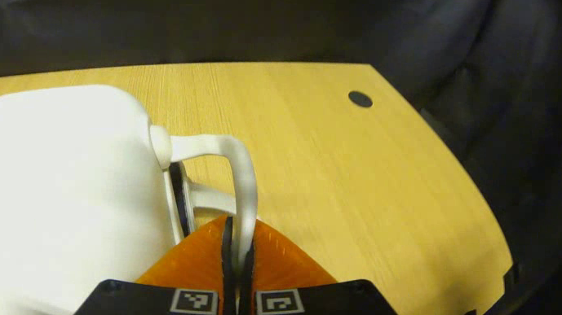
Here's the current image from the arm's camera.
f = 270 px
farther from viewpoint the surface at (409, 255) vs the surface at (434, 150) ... the surface at (434, 150)
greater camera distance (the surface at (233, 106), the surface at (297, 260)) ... the surface at (233, 106)
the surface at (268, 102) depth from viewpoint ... 43.3 centimeters
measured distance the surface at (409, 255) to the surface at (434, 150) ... 25.8 centimeters
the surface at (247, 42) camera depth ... 44.4 centimeters
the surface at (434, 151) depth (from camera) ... 46.2 centimeters
